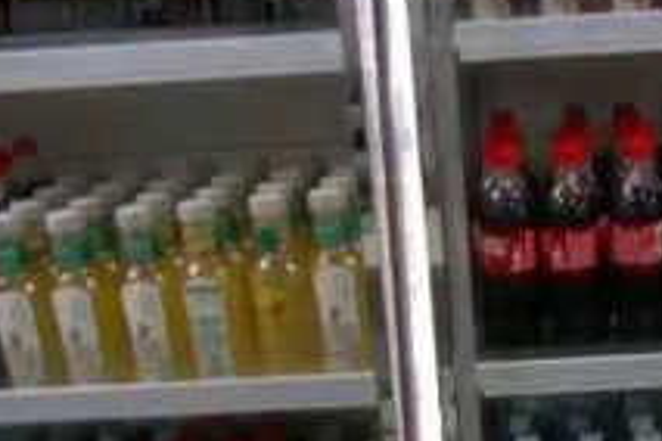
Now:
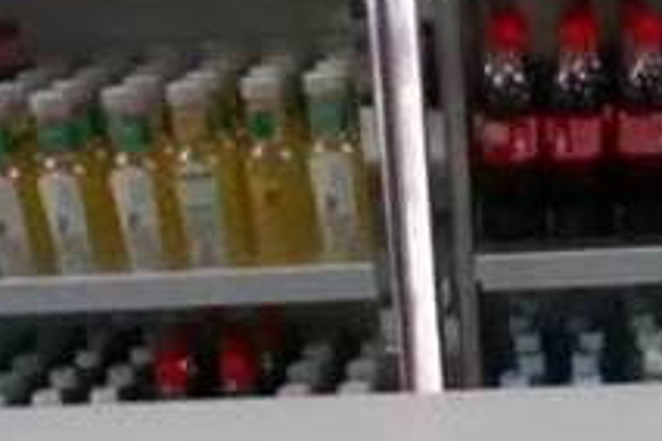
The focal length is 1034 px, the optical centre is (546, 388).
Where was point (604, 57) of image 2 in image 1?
[598, 171]
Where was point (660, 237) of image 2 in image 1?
[655, 344]
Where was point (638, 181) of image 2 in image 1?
[633, 290]
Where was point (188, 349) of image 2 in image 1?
out of view
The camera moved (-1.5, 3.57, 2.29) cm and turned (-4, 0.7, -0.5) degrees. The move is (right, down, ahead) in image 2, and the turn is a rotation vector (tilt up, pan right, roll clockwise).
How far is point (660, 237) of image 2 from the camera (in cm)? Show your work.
Same point in image 1: (655, 344)
Lens distortion: small
Without the rotation = (655, 344) rotated by (4, -0.7, 0.5) degrees = (643, 272)
Parallax in y = 272 - 237 = 35 px
Pixels from centre = 272 - 388 = -116 px
Depth = (focal length × move down - pixels from centre × move ahead) / parallax = (1034 × 3.57 - (-116) × 2.29) / 35 = (3691.38 - (-265.64)) / 35 = 3957.02 / 35 = 113.1 cm
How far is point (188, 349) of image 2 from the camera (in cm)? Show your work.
Same point in image 1: out of view, so can't triangulate
Depth ≈ 122.7 cm
